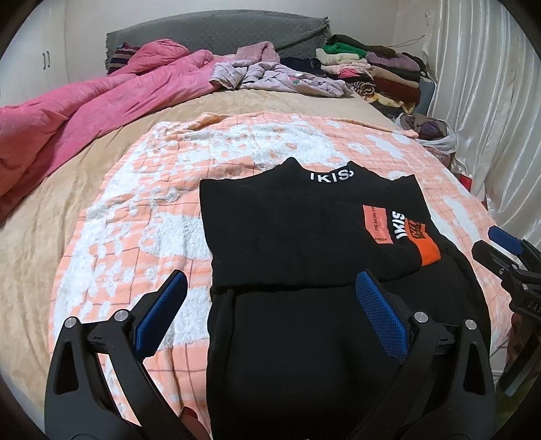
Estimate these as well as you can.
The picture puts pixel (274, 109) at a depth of 62.6 centimeters.
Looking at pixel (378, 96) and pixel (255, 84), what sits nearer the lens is pixel (255, 84).
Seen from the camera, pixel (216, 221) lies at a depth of 24.8 centimeters.
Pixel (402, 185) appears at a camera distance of 33.3 centimeters.
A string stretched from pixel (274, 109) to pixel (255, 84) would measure 32.7 centimeters.
